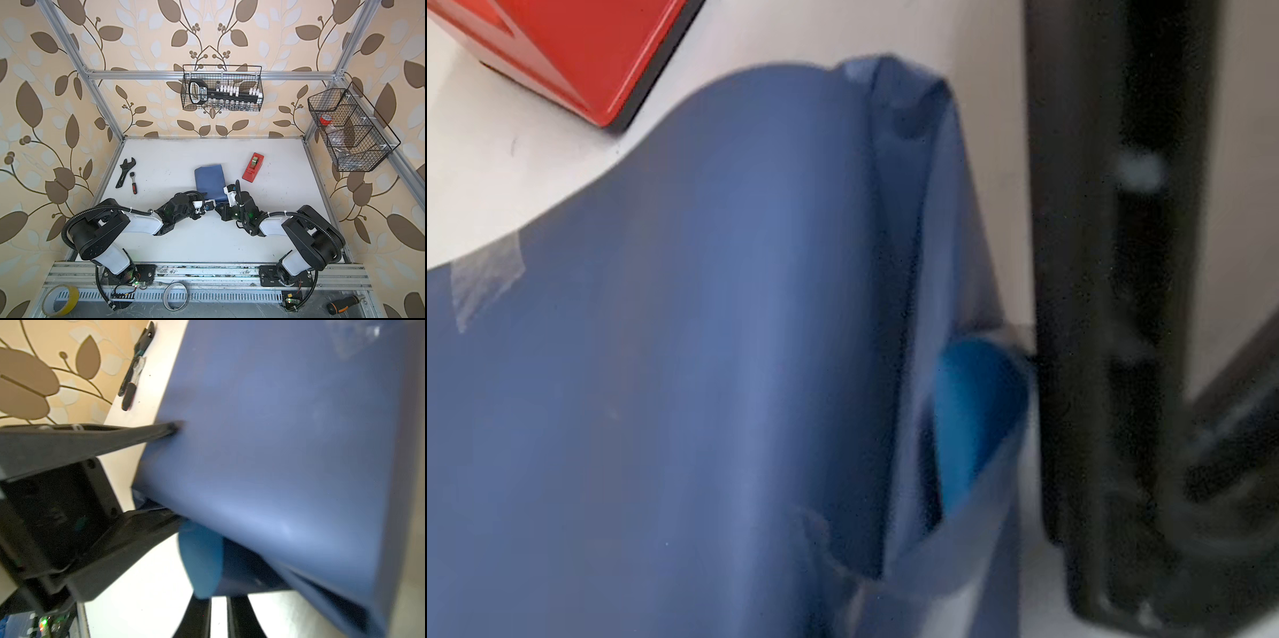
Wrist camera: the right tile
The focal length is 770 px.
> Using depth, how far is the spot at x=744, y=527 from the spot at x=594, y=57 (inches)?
Looks like 9 in.
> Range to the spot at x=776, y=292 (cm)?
Depth: 9 cm.
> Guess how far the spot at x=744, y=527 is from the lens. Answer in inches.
Roughly 3 in from the viewpoint.
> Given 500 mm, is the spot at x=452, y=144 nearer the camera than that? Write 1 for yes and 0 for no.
1
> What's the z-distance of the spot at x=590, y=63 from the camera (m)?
It's roughly 0.26 m from the lens.
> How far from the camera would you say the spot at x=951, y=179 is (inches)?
About 4 in from the camera.
